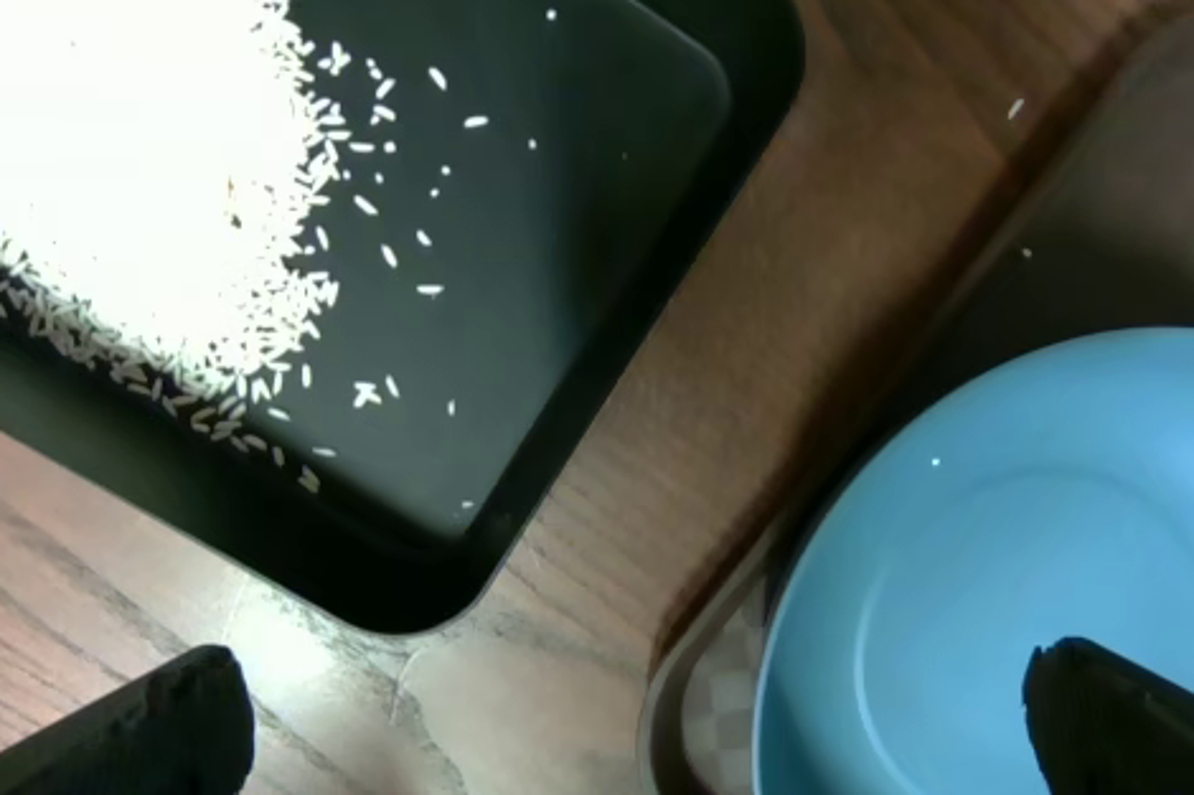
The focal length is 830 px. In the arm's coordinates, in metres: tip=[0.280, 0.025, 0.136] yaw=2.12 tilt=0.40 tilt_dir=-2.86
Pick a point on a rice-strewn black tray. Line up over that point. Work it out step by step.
Rice-strewn black tray: at (577, 191)
Going straight down, the gripper lands at: (574, 477)
Gap right in the image ≈ 0.000 m
Gap up in the image ≈ 0.081 m
Image right, in the arm's axes = (cos(yaw), sin(yaw)) = (cos(2.12), sin(2.12)) = (-0.522, 0.853)
Image up, in the arm's axes = (-sin(yaw), cos(yaw)) = (-0.853, -0.522)
Move = gap right × image right + gap up × image up = 0.000 × (-0.522, 0.853) + 0.081 × (-0.853, -0.522) = (-0.069, -0.042) m
New position = tip + move = (0.280, 0.025) + (-0.069, -0.042) = (0.211, -0.017) m
Distance to move = √((-0.069)² + (-0.042)²) = 0.081 m
Lined up before moving (within 0.02 m)? 0.081 ≥ 0.02, so no
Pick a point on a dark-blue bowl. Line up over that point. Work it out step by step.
Dark-blue bowl: at (1086, 572)
Going straight down, the gripper lands at: (574, 477)
Gap right in the image ≈ 0.157 m
Gap up in the image ≈ -0.031 m
Image right, in the arm's axes = (cos(yaw), sin(yaw)) = (cos(2.12), sin(2.12)) = (-0.522, 0.853)
Image up, in the arm's axes = (-sin(yaw), cos(yaw)) = (-0.853, -0.522)
Move = gap right × image right + gap up × image up = 0.157 × (-0.522, 0.853) + (-0.031) × (-0.853, -0.522) = (-0.056, 0.150) m
New position = tip + move = (0.280, 0.025) + (-0.056, 0.150) = (0.224, 0.175) m
Distance to move = √((-0.056)² + 0.150²) = 0.160 m
Lined up before moving (within 0.02 m)? 0.160 ≥ 0.02, so no
